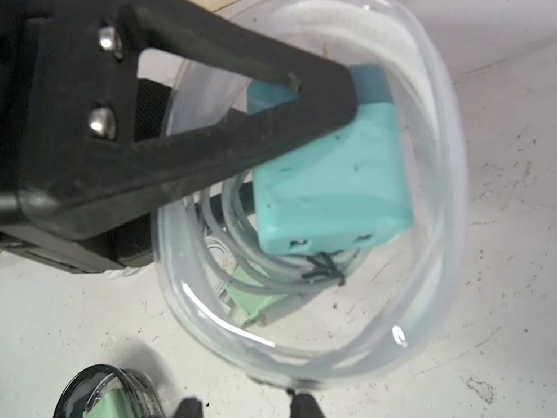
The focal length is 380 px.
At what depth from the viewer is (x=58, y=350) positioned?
1.191ft

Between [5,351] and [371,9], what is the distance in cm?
47.4

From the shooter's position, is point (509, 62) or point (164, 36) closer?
point (164, 36)

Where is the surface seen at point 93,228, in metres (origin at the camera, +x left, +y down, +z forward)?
(0.044, 0.004, 0.086)

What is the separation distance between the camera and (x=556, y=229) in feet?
0.81

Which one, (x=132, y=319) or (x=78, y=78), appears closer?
(x=78, y=78)

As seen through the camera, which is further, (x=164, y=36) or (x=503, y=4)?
(x=503, y=4)

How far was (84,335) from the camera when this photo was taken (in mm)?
357

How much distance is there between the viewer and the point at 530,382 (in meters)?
0.22

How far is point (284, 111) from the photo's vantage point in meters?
0.10

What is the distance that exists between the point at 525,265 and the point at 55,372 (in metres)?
0.40

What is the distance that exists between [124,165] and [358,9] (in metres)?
0.08

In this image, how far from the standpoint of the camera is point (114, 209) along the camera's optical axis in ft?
0.27

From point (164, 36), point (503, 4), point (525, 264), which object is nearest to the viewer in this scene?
point (164, 36)

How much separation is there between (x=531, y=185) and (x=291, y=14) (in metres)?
0.22

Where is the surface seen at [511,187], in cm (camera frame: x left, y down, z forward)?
(-15.0, -1.3, 26.5)

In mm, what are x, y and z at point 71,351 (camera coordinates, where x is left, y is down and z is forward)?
(204, 130, 356)

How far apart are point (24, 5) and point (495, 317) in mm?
267

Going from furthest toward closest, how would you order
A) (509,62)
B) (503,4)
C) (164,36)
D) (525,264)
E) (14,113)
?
(503,4) > (509,62) > (525,264) > (164,36) > (14,113)

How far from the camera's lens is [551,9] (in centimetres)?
30.1

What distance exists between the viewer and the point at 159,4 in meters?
0.10

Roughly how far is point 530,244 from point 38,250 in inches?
10.43

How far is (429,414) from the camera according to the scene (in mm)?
234
